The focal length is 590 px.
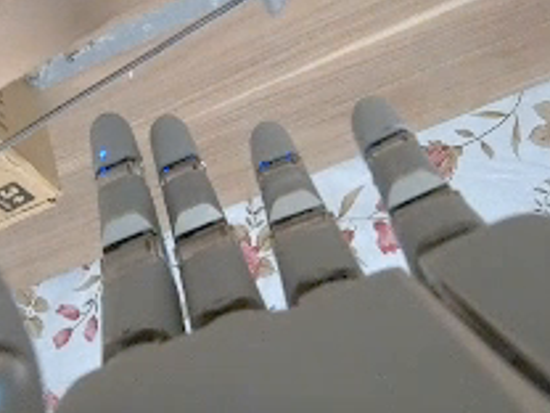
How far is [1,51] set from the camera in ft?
0.512

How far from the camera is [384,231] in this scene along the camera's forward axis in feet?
1.720

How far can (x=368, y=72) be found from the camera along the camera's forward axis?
42.5 cm

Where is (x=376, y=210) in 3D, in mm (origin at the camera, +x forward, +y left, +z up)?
(531, -80, -2)

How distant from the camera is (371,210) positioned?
532 mm

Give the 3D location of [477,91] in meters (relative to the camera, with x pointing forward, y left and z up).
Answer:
(0.520, -0.157, 0.088)

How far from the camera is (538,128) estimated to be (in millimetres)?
541

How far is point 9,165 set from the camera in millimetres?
241

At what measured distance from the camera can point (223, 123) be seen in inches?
16.22

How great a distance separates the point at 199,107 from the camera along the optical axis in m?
0.382

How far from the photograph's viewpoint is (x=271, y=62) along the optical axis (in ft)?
1.206

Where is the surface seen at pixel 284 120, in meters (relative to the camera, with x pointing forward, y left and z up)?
(0.443, -0.003, 0.059)
